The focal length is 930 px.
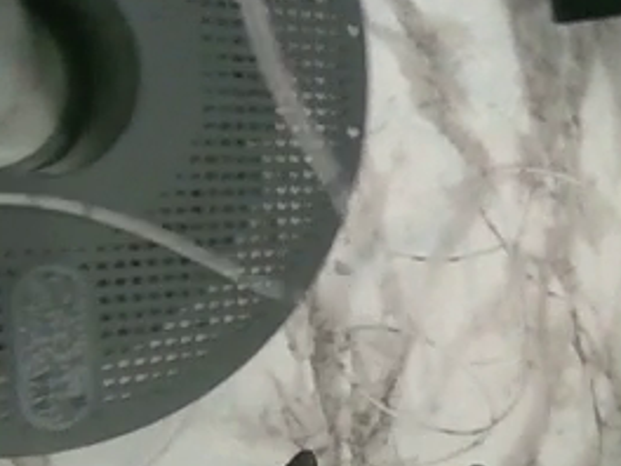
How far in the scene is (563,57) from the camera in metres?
0.427

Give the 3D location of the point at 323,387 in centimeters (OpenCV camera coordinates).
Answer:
(0.5, 6.3, 37.6)

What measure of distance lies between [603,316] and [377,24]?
19.2cm

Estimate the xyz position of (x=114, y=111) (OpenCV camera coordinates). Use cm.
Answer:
(-5.3, -3.2, 27.0)

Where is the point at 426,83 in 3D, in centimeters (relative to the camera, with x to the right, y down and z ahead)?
(4.9, -6.1, 38.9)

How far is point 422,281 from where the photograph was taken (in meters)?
0.397

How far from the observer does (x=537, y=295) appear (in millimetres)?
433

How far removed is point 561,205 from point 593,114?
47mm

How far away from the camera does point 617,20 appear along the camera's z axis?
0.444 m

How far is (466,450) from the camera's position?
1.375 ft

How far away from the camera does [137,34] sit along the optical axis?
25.8 cm

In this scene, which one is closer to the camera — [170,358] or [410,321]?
[170,358]

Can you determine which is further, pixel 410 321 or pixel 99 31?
pixel 410 321

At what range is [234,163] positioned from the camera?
10.80 inches

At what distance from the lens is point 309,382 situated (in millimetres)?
372

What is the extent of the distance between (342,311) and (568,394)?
0.146 meters

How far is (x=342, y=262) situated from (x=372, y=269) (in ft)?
0.050

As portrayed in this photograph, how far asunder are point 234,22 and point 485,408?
0.229 m

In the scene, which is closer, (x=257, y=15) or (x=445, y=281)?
(x=257, y=15)

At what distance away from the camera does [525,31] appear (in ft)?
1.357

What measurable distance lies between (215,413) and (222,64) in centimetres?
14.0
